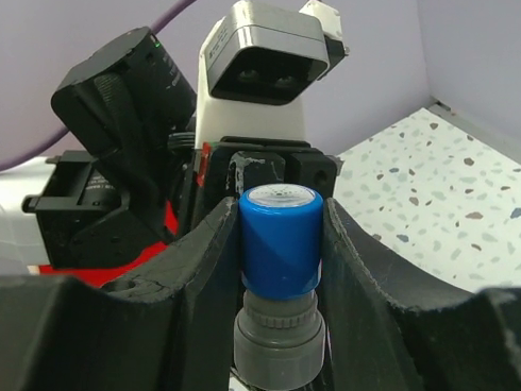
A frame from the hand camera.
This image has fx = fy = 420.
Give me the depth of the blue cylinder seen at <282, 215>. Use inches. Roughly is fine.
5 in

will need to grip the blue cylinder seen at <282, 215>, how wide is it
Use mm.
24 mm

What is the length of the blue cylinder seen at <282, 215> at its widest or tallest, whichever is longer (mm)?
37 mm

